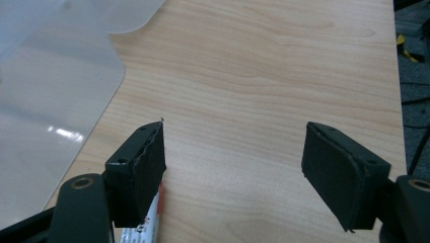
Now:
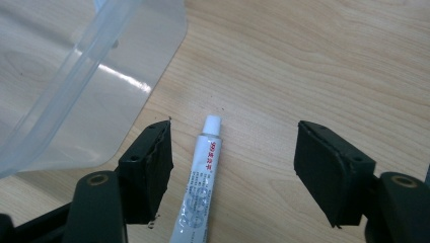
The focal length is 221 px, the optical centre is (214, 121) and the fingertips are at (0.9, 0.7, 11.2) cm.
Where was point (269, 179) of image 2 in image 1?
[226, 223]
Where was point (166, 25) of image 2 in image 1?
[102, 73]
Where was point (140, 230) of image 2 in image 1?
out of view
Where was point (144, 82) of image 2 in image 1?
[77, 132]
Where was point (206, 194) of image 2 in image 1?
out of view
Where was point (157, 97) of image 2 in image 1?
[92, 146]
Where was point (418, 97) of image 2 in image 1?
[370, 104]
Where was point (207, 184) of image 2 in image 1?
[143, 241]
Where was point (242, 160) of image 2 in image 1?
[192, 203]
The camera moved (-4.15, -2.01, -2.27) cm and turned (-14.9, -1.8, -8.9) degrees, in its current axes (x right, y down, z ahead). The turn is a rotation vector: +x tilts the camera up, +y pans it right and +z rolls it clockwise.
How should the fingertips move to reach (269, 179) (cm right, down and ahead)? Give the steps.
Same point in image 1: (226, 223)
Lens distortion: small
Corrected for the turn = (226, 223) rotated by (14.9, 1.8, 8.9) degrees = (221, 161)
Disparity in x = 221 - 269 = -48 px
Pixels from centre = 221 - 214 = 7 px
Depth = (focal length × move right - pixels from centre × move ahead) / disparity = (221 × (-4.15) - 7 × (-2.27)) / (-48) = (-917.15 - (-15.89)) / (-48) = -901.26 / (-48) = 18.8 cm
Right of the camera = (x - centre x) × depth / focal length = (269 - 214) × 18.8 / 221 = 4.7 cm
Down from the camera = (y - centre y) × depth / focal length = (179 - 121) × 18.8 / 221 = 4.9 cm
From the fingertips = (right, down, depth) - fingertips = (4.7, 4.9, 18.8) - (0.9, 0.7, 11.2) = (3.8, 4.2, 7.6) cm
Between the fingers? no
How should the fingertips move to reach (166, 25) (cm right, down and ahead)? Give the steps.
Same point in image 1: (102, 73)
Lens distortion: small
Corrected for the turn = (102, 73) rotated by (14.9, 1.8, 8.9) degrees = (113, -9)
Disparity in x = 113 - 166 = -53 px
Pixels from centre = 113 - 214 = -101 px
Depth = (focal length × move right - pixels from centre × move ahead) / disparity = (221 × (-4.15) - (-101) × (-2.27)) / (-53) = (-917.15 - 229.27) / (-53) = -1146.42 / (-53) = 21.6 cm
Right of the camera = (x - centre x) × depth / focal length = (166 - 214) × 21.6 / 221 = -4.7 cm
Down from the camera = (y - centre y) × depth / focal length = (25 - 121) × 21.6 / 221 = -9.4 cm
From the fingertips = (right, down, depth) - fingertips = (-4.7, -9.4, 21.6) - (0.9, 0.7, 11.2) = (-5.6, -10.1, 10.4) cm
Between the fingers? no
